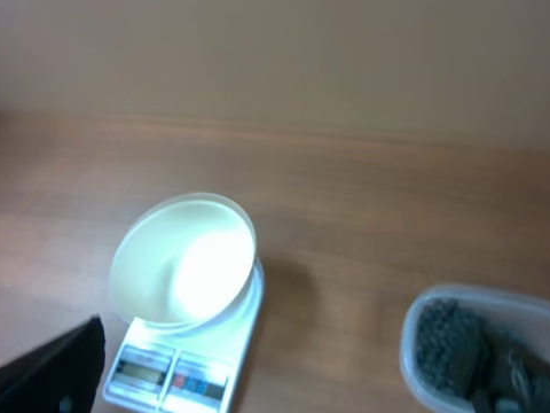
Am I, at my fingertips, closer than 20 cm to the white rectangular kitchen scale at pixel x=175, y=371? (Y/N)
N
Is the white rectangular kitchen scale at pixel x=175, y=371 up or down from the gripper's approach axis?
down
